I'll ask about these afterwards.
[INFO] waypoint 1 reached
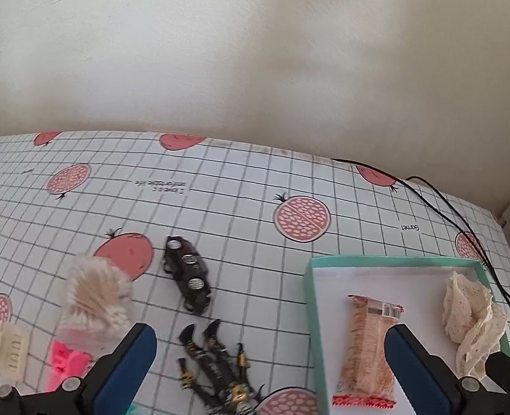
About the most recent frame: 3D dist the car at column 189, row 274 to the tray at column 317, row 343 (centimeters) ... 11.6
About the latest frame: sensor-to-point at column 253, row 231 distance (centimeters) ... 28.6
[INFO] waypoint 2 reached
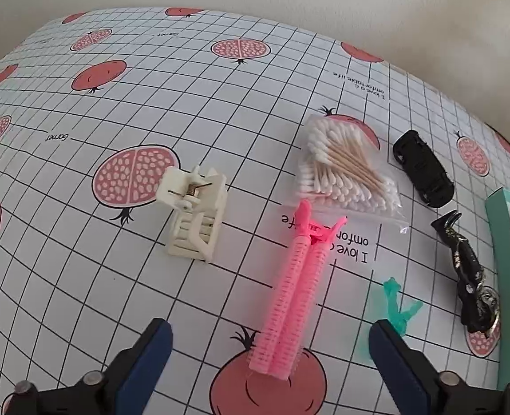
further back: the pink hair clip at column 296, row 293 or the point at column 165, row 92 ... point at column 165, row 92
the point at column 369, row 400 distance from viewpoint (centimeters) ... 13.2
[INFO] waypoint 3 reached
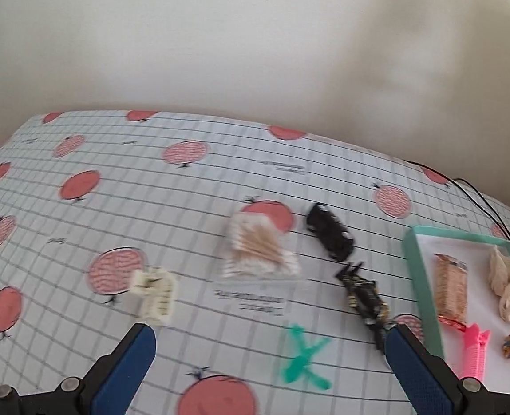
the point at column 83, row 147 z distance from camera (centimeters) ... 43.2
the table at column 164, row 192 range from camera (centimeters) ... 35.6
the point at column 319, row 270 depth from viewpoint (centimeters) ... 28.7
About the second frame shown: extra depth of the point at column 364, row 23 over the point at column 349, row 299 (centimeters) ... 19.3
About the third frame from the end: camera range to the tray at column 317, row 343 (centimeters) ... 18.8
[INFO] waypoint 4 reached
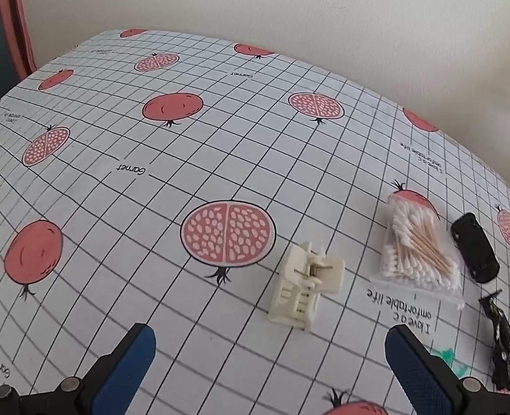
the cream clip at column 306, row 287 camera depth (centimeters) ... 14.7
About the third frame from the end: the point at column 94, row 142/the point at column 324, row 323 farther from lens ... point at column 94, row 142
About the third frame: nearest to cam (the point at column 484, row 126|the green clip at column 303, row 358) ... green clip at column 303, row 358
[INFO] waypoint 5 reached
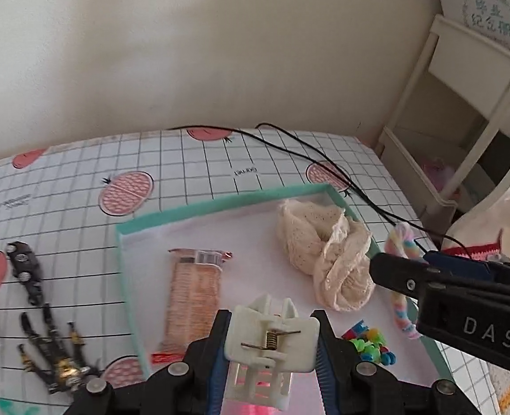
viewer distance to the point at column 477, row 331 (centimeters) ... 6.0
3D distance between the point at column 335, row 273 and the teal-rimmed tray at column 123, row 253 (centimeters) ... 18.7
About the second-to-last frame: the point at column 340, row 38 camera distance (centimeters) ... 40.3
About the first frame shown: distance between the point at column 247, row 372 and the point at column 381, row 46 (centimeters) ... 42.8
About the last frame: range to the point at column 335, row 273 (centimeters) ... 21.3
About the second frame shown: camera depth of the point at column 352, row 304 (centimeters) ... 16.5
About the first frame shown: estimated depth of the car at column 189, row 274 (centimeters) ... 21.2
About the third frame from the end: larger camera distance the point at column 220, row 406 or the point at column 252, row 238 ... point at column 252, row 238
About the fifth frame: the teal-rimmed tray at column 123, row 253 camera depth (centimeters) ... 22.4
